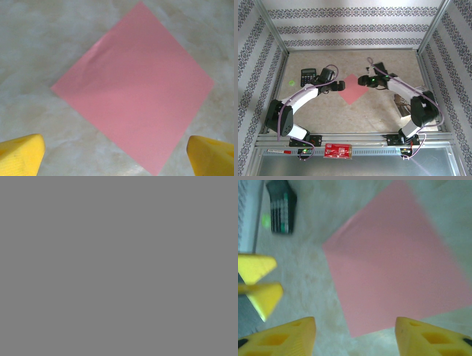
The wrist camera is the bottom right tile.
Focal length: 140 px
Input: From the camera, how far is the sheet at (395,260)? I need it in cm.
Output: around 21.0 cm
Input: lateral offset of the sheet at (395,260) from the gripper fingers? I need it in cm.
Output: 5.9 cm to the right
